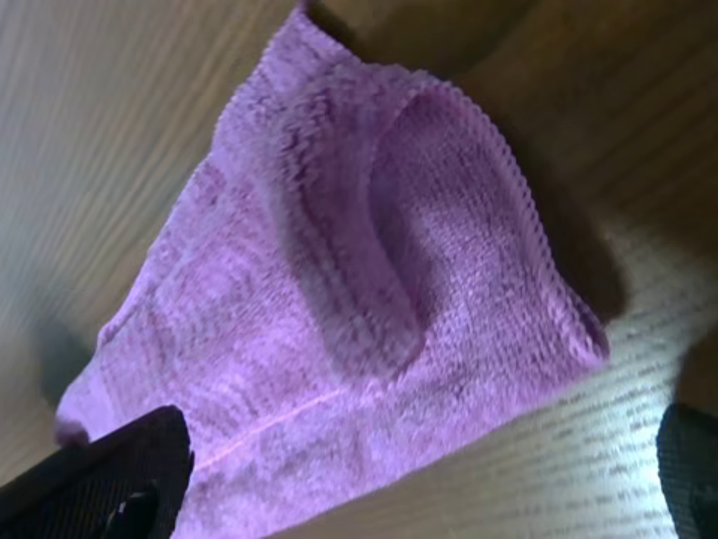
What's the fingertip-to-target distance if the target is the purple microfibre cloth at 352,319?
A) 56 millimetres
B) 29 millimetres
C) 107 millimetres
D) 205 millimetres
B
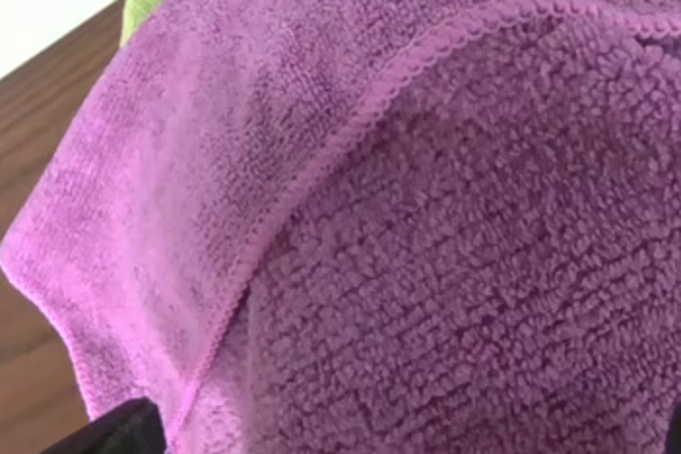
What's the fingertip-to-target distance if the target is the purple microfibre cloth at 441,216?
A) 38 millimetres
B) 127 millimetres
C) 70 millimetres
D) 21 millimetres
A
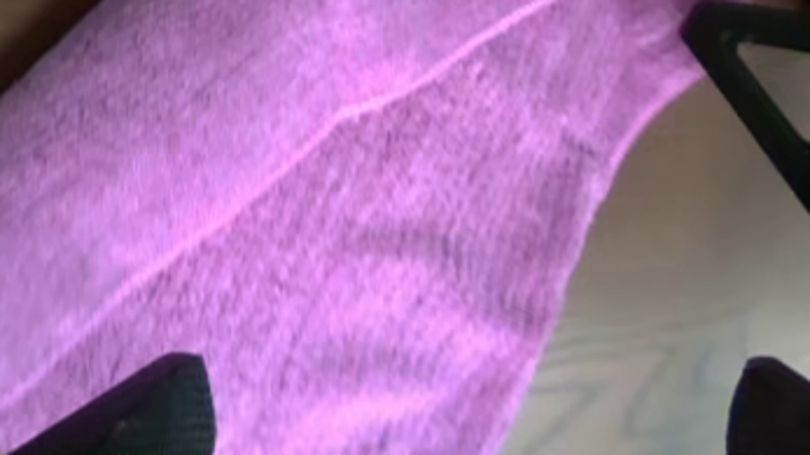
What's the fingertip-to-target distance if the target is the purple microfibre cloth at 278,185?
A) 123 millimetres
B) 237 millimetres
A
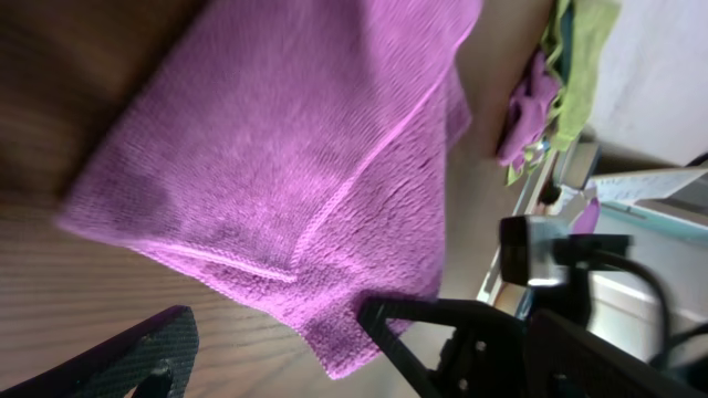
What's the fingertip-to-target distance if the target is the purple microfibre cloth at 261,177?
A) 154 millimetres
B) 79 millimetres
B
